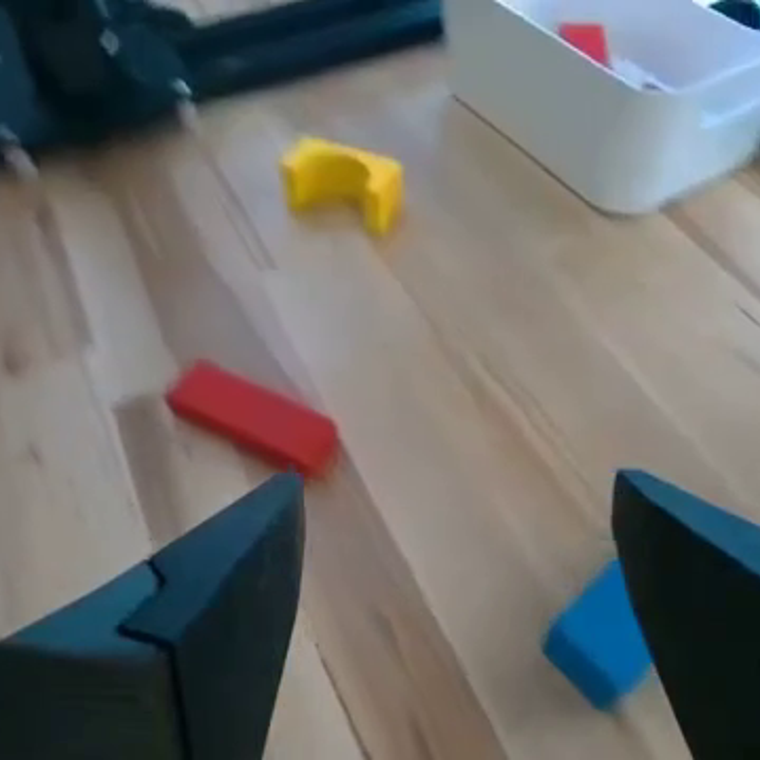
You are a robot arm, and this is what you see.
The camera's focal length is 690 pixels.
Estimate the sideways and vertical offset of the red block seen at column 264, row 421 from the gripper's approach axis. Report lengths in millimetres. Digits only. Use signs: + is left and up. (70, -63)
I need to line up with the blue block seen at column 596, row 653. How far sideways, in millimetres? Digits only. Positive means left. -51
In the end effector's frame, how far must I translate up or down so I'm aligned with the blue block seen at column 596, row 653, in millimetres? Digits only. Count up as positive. -102
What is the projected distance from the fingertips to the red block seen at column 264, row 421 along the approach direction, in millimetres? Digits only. 172
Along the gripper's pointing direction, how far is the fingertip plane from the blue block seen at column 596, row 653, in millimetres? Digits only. 78
